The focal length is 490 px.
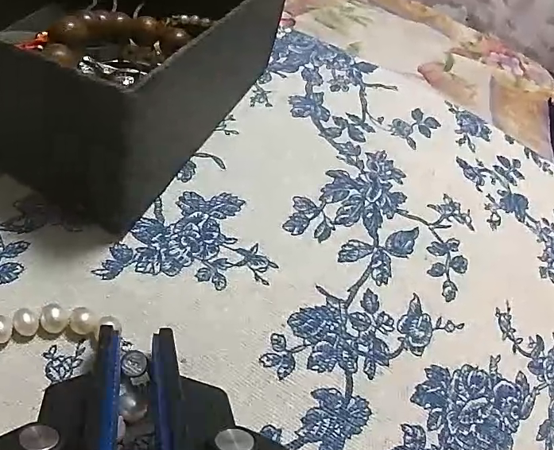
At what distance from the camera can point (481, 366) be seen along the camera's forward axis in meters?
0.157

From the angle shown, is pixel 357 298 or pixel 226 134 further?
pixel 226 134

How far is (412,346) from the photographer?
0.154 meters

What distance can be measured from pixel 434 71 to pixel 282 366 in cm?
96.3

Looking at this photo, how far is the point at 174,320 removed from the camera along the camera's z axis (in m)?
0.136

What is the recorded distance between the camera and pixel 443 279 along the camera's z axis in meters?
0.177

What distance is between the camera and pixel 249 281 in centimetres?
15.2

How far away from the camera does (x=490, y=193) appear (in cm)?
22.2

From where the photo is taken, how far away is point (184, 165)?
0.175 m

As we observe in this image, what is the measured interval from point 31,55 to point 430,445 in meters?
0.157

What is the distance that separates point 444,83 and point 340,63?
0.780 meters

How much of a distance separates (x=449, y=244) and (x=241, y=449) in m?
0.137

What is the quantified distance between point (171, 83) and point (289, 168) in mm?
75

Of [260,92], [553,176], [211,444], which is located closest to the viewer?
[211,444]

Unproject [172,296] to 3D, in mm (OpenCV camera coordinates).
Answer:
(-30, 21, 140)

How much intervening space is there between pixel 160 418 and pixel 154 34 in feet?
0.528

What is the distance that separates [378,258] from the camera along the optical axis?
0.173 m

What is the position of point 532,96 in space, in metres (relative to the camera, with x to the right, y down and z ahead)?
(0.626, -0.288, 1.025)

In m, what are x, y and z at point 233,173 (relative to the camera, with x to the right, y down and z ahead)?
(-0.016, -0.019, 0.180)

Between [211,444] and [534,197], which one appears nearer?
[211,444]

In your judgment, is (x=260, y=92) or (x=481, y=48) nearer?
(x=260, y=92)

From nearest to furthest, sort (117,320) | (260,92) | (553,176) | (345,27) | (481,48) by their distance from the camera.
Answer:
(117,320)
(260,92)
(553,176)
(345,27)
(481,48)

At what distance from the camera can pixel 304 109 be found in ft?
0.721
